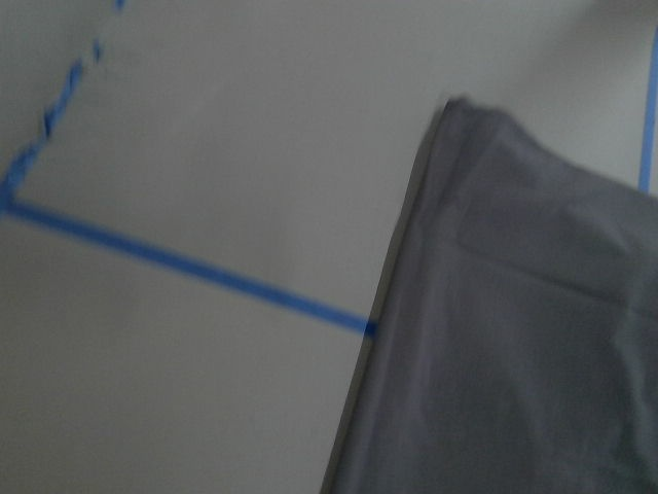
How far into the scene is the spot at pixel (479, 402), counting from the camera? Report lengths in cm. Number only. 29.4
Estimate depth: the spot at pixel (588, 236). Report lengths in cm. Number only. 34.5
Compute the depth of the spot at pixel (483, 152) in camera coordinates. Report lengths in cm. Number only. 33.8
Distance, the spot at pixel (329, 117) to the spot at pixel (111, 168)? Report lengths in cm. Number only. 13.8
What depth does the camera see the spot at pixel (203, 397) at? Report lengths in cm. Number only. 25.8
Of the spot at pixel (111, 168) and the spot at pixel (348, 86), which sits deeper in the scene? spot at pixel (348, 86)
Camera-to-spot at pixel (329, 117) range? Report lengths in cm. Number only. 31.6
